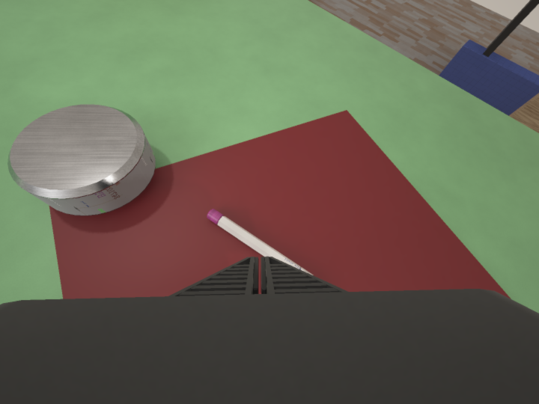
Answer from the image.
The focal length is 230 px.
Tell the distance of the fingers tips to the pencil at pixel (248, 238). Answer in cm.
6.6 centimetres.
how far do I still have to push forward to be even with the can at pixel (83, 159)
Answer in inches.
2.4 inches.
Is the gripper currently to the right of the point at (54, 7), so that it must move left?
Yes.
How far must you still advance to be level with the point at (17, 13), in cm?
21.1 centimetres.
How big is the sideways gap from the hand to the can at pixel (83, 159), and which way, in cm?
11.9 centimetres to the left.
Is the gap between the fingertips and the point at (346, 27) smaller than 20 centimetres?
No.
